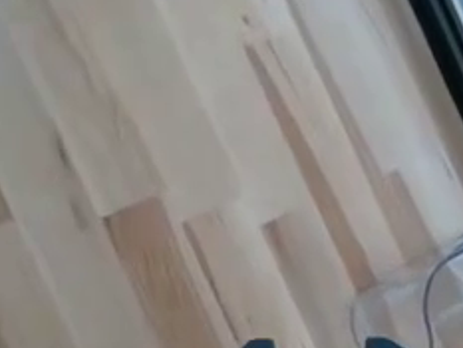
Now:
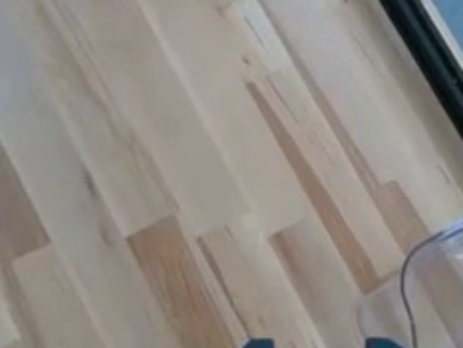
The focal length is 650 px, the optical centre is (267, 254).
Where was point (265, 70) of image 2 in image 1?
[266, 33]
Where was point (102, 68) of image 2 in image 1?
[80, 12]
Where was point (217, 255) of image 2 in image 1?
[204, 243]
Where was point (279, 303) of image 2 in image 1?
[268, 299]
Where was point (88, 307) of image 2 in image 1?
[55, 296]
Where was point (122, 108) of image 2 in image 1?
[102, 63]
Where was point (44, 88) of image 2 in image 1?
[9, 30]
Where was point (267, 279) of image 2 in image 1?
[257, 272]
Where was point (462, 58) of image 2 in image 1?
out of view
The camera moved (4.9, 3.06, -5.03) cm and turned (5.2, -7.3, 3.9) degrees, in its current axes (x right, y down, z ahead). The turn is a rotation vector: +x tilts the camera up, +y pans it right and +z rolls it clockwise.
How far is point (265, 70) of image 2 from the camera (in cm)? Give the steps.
Same point in image 1: (266, 33)
Lens distortion: small
Corrected for the turn = (266, 33) rotated by (-5.2, 7.3, -3.9) degrees = (335, 94)
Disparity in x = 335 - 265 = 70 px
Pixels from centre = 335 - 267 = 68 px
Depth = (focal length * move right - pixels from centre * move ahead) / disparity = (650 * 4.9 - 68 * (-5.03)) / 70 = (3185 - (-342.04)) / 70 = 3527.04 / 70 = 50.4 cm
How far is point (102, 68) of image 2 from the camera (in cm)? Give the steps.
Same point in image 1: (80, 12)
Lens distortion: small
Corrected for the turn = (80, 12) rotated by (-5.2, 7.3, -3.9) degrees = (158, 93)
Disparity in x = 158 - 102 = 56 px
Pixels from centre = 158 - 267 = -109 px
Depth = (focal length * move right - pixels from centre * move ahead) / disparity = (650 * 4.9 - (-109) * (-5.03)) / 56 = (3185 - 548.27) / 56 = 2636.73 / 56 = 47.1 cm
